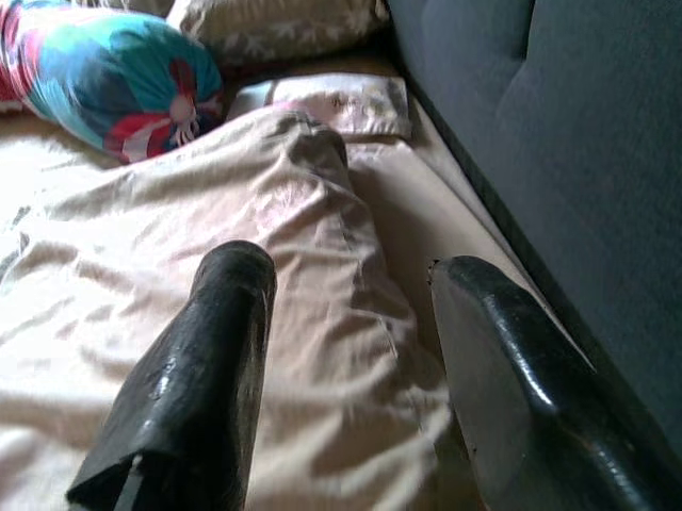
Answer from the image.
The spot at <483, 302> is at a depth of 3 in.
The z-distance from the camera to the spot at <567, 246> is 14 in.
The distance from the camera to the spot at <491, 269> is 3 in.
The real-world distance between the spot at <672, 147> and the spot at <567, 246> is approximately 5 in.
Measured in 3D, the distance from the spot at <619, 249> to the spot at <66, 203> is 21 in.
